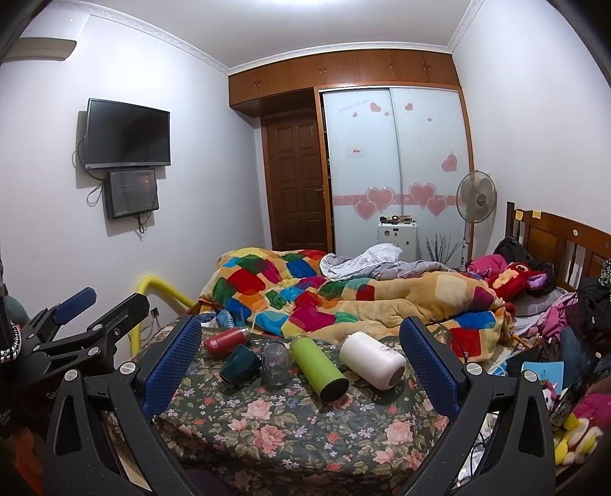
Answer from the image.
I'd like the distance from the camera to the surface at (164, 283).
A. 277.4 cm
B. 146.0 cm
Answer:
B
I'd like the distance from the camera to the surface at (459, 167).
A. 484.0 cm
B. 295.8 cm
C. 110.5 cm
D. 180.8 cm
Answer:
D
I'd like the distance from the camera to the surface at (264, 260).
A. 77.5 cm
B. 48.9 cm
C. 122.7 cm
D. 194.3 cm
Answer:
C
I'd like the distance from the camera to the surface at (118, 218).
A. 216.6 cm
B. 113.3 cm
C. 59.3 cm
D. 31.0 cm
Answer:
B
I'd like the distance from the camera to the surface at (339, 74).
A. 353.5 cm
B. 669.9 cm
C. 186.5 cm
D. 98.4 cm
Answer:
C
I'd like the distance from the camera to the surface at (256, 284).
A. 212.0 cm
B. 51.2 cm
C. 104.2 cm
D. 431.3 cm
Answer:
C
